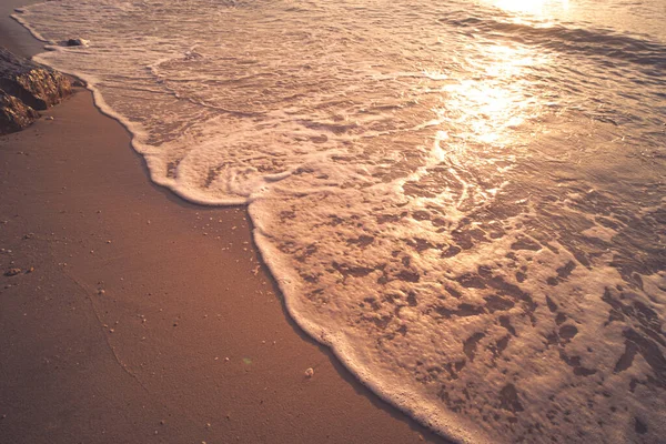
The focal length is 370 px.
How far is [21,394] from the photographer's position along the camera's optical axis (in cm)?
180

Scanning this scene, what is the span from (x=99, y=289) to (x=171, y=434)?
112 cm

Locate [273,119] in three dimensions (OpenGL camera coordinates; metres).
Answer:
(-0.71, 1.23, -4.47)

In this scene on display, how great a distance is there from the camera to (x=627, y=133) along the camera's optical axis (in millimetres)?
4164

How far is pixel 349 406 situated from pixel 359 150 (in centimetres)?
264

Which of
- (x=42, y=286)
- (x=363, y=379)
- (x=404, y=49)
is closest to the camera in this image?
(x=363, y=379)

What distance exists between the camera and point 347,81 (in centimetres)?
550

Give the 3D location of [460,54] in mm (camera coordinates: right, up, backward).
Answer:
(2180, 2865, -6398)

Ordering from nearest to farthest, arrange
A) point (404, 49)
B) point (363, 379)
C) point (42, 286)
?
point (363, 379) → point (42, 286) → point (404, 49)

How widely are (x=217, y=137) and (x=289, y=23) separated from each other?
5442 mm

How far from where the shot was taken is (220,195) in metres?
3.22

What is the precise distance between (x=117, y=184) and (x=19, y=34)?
23.9 feet

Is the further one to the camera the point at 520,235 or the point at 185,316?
the point at 520,235

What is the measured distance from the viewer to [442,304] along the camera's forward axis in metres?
2.34

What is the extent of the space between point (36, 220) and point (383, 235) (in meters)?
2.64

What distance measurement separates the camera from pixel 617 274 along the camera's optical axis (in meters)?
2.54

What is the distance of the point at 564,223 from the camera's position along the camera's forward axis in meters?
2.96

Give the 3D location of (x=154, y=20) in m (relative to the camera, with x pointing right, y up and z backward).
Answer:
(-4.28, 4.83, -8.95)

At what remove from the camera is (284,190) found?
10.8 ft

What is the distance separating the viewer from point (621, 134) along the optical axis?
4.14 m

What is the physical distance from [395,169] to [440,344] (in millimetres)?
1900

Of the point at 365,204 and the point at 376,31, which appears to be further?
the point at 376,31

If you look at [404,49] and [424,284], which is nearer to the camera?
[424,284]
